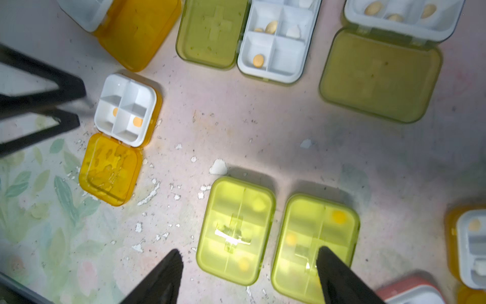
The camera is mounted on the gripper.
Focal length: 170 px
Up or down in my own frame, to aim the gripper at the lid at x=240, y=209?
down
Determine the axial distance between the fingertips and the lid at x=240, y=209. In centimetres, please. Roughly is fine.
~7 cm
